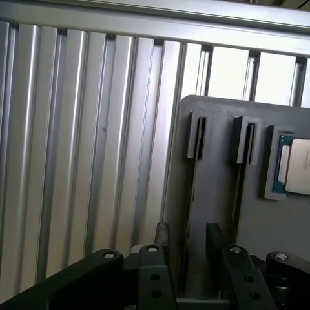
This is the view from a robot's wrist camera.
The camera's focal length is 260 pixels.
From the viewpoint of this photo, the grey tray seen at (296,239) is 20.4 centimeters away.
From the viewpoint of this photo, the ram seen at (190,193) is 20.5 centimeters away.
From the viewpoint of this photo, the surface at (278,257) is 10.0 centimeters away.
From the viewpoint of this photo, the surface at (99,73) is 21.2 centimeters away.
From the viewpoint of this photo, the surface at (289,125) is 20.0 centimeters away.
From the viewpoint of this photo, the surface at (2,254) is 22.3 centimeters away.
